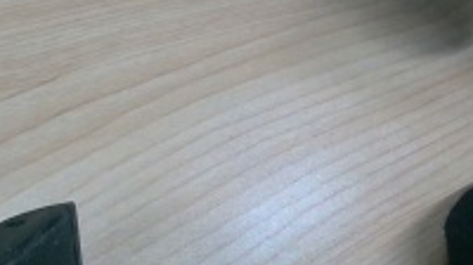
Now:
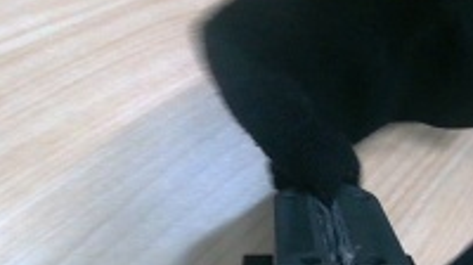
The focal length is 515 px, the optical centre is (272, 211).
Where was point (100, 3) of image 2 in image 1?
out of view
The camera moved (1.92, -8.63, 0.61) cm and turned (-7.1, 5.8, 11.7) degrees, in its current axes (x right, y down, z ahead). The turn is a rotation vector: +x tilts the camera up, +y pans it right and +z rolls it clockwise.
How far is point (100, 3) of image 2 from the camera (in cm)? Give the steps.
Match in image 1: out of view, so can't triangulate
Depth ~ 22.2 cm
